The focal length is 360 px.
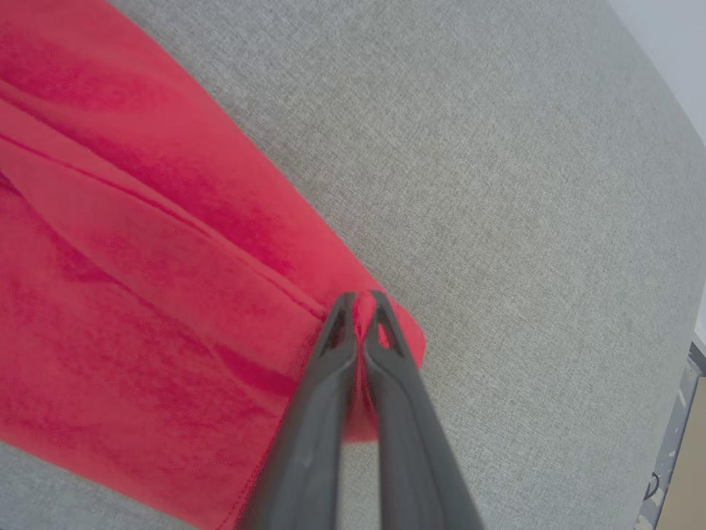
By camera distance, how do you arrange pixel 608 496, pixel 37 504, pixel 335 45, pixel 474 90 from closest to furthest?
1. pixel 37 504
2. pixel 335 45
3. pixel 474 90
4. pixel 608 496

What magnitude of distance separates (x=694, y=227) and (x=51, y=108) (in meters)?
0.442

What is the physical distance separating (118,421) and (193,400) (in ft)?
0.087

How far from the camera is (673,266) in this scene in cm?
27.3

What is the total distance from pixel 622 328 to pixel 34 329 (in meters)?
0.318

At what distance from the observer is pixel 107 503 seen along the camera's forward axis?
5.06 inches

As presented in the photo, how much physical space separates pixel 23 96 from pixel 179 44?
0.055m

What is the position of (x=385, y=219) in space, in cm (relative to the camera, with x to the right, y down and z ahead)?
(1.6, -2.2, 17.0)

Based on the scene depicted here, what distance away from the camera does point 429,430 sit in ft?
0.202

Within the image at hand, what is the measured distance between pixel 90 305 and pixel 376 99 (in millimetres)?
145

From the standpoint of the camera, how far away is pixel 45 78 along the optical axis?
0.124 m

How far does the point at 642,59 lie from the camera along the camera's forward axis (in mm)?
281

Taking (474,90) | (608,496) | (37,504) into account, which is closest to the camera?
(37,504)

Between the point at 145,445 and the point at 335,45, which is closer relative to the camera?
the point at 145,445

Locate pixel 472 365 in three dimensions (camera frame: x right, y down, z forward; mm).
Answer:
(63, 53, 183)

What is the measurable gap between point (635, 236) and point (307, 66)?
0.251 metres

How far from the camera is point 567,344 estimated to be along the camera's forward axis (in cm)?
20.9

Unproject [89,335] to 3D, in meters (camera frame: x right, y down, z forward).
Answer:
(-0.094, 0.025, 0.130)

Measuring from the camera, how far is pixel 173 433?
0.138m

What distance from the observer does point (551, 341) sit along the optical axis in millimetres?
204

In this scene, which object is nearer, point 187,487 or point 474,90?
point 187,487

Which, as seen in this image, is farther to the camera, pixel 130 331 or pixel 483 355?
pixel 483 355

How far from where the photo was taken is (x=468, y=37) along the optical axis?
0.197 meters
